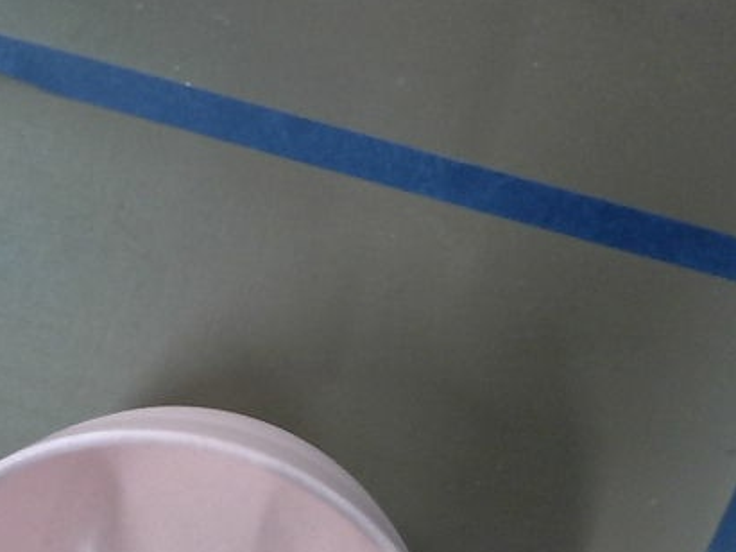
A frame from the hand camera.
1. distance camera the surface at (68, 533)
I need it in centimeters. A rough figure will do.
20 cm.
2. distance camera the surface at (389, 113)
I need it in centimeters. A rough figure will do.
19 cm.
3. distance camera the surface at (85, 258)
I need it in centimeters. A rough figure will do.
20 cm.
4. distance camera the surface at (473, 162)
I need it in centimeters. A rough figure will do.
19 cm.
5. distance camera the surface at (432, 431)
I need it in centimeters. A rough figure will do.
21 cm.
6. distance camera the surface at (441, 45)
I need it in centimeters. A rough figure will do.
19 cm.
